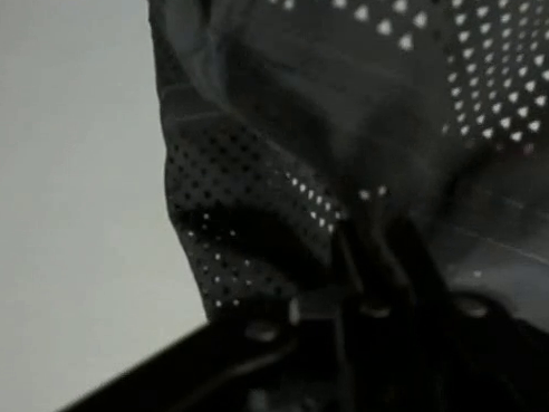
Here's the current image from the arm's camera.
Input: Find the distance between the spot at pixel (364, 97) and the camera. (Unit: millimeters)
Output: 150 millimeters
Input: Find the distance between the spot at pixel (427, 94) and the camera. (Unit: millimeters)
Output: 152 millimeters
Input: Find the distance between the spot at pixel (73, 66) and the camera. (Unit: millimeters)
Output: 1051 millimeters
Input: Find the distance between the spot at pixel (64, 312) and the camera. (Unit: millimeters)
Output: 930 millimeters
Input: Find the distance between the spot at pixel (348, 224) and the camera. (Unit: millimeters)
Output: 167 millimeters
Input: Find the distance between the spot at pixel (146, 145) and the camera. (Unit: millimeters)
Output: 935 millimeters
